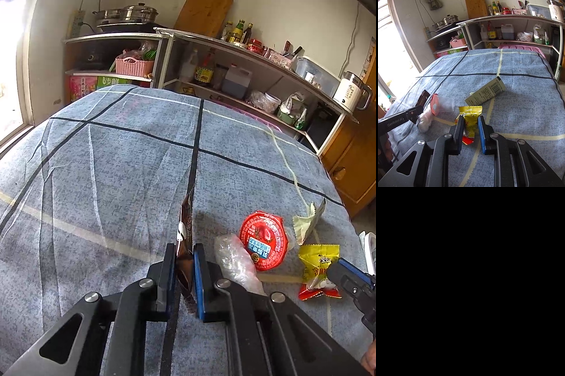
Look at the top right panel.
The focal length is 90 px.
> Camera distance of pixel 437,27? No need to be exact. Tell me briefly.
Pixel 437,27 sits about 1112 mm away.
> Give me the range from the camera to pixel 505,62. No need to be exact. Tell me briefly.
The depth is 265 mm.
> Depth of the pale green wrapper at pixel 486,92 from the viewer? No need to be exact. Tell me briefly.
Roughly 170 mm.
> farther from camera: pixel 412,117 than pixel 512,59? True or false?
false
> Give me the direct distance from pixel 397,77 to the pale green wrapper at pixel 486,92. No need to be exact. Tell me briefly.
Around 3166 mm.
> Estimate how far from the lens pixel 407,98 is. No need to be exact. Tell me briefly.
Roughly 278 mm from the viewpoint.
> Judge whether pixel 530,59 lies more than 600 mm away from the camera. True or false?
false
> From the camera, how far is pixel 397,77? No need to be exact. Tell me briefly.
It's about 2112 mm away.
